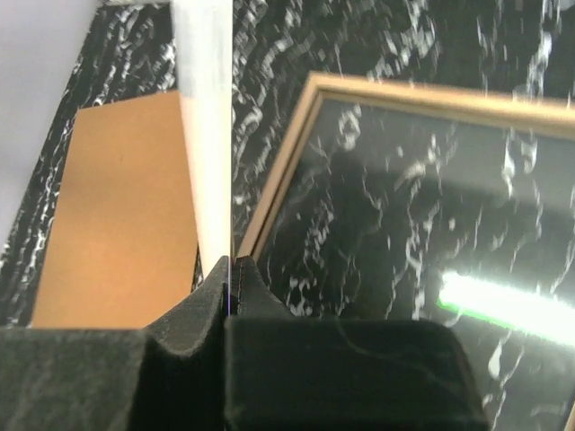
<question>How far from the camera would you say pixel [508, 17] is?</question>
<answer>0.401 metres</answer>
<question>Between pixel [30, 184] and pixel [332, 201], how far is it?</question>
<answer>0.575 metres</answer>
<question>Estimate the distance from the camera to pixel [267, 103].</question>
<answer>0.496 metres</answer>
<question>How far back from the lens is pixel [332, 201]?</question>
<answer>0.426 metres</answer>
<question>Which one is deeper in the image, pixel [30, 184] or pixel [366, 246]?</question>
<answer>Pixel [30, 184]</answer>
